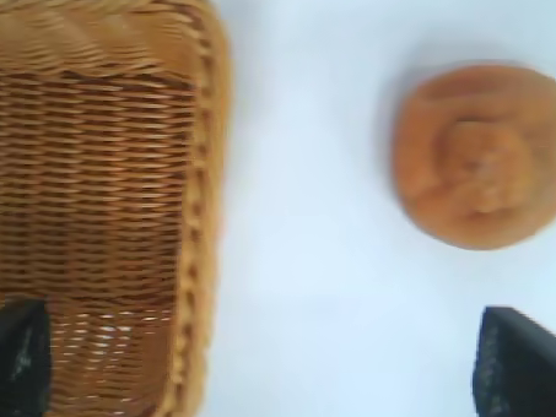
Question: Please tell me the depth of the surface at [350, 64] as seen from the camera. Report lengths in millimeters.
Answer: roughly 314 millimeters

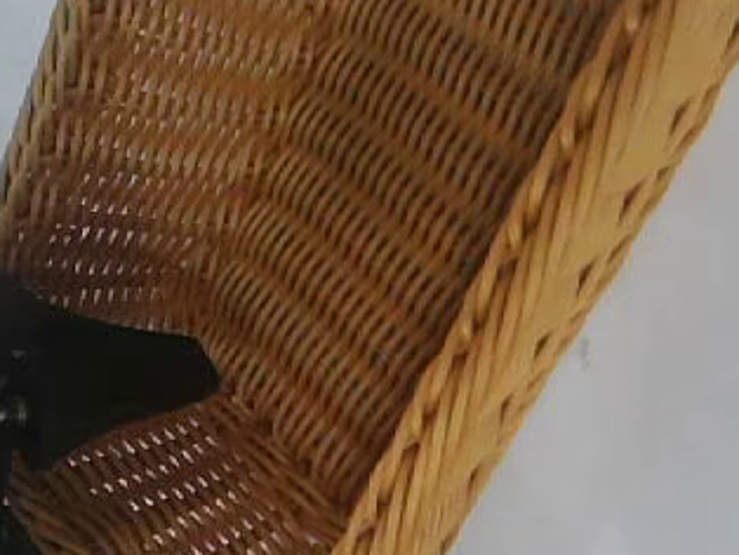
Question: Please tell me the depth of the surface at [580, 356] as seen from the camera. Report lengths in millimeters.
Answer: roughly 323 millimeters

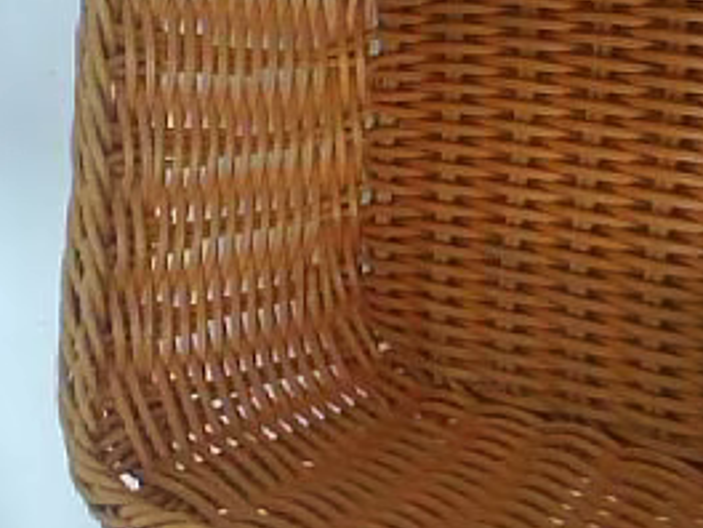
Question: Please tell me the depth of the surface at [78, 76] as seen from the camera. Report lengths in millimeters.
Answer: roughly 347 millimeters

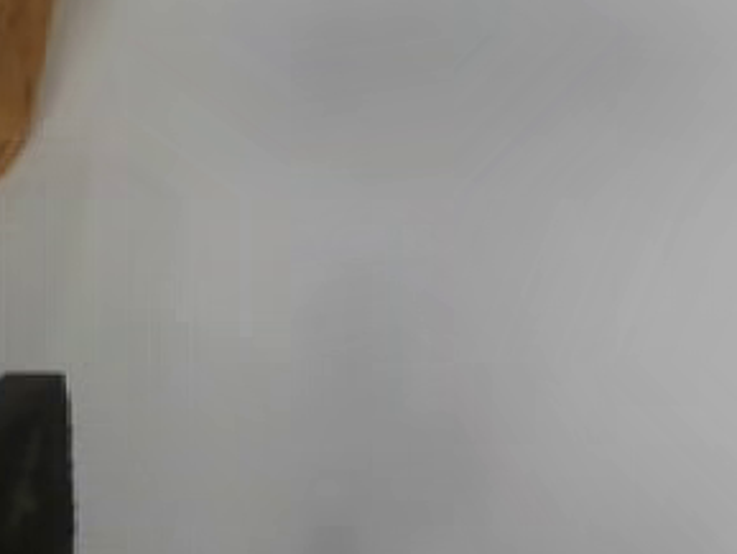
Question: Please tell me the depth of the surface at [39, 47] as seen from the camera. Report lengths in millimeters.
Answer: roughly 422 millimeters

